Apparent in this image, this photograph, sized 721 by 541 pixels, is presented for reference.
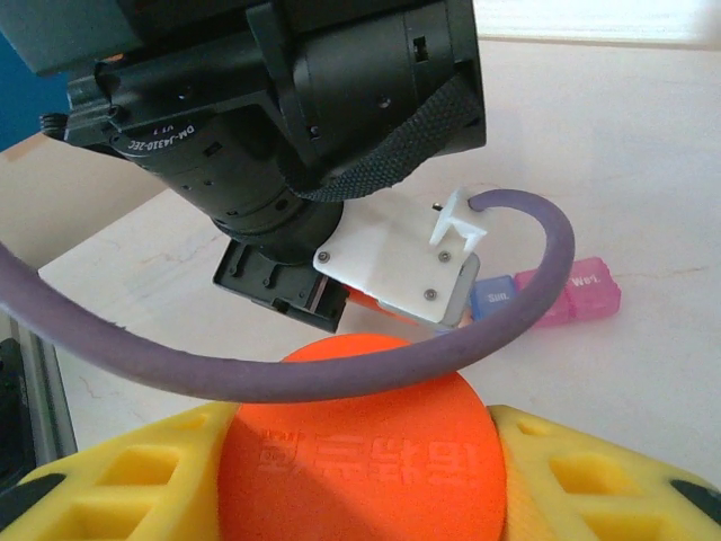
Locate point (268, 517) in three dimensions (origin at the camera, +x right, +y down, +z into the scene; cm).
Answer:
(-1.4, 4.0, 7.1)

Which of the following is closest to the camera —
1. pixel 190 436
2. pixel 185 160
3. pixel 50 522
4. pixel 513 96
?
pixel 50 522

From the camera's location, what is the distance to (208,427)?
8.0 centimetres

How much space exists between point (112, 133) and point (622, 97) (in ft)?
1.605

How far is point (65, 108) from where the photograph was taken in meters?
0.590

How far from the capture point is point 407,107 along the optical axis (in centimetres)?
12.6

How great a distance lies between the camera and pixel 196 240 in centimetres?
50.9

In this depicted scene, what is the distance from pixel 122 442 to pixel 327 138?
0.316 ft

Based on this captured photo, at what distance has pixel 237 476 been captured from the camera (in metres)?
0.074

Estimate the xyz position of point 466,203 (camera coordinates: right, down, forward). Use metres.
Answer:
(0.048, -0.030, 0.195)

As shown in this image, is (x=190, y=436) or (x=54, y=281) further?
(x=54, y=281)

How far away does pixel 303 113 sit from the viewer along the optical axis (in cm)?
12.9

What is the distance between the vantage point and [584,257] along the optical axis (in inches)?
12.73

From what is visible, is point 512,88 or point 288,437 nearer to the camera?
point 288,437

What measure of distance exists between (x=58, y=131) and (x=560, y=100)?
1.589 ft

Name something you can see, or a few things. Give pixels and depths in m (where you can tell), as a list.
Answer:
- orange cap (361, 457): 0.075 m
- purple cable (339, 378)
- table (631, 169): 0.374 m
- white bracket (394, 254): 0.212 m
- containers (563, 295)

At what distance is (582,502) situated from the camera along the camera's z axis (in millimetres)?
59

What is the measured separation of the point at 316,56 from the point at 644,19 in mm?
571
